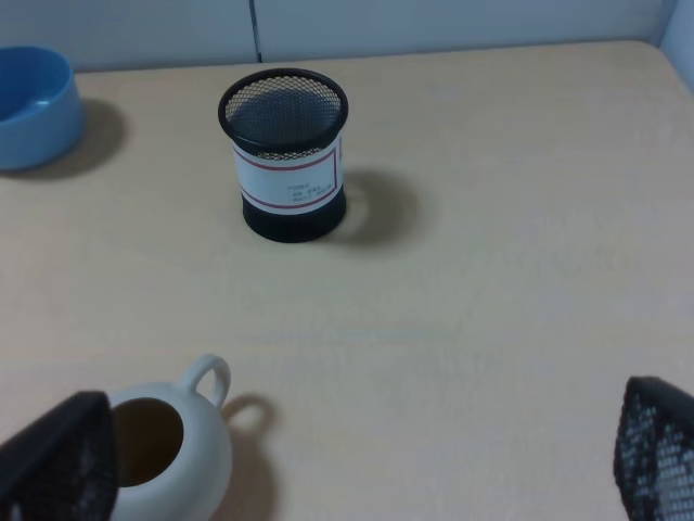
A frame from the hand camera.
> distance camera the pen cup near column 287, row 163
0.439 m
> For the surface at column 111, row 280 and the surface at column 47, row 440, which is farther from the camera?
the surface at column 111, row 280
> The surface at column 329, row 448 is how far from the camera?
0.397 m
> Please tell me the depth of the surface at column 308, row 203 as seen from the camera.
0.474 m
> Straight-line distance, the surface at column 308, row 203 to the pen cup near column 287, row 163?
0.044 m
> Which one is more distant from the lens: the surface at column 607, row 207 or the surface at column 606, row 109?
the surface at column 606, row 109
> Checking: how far is the surface at column 295, row 123 from my camera right now?
0.472 m
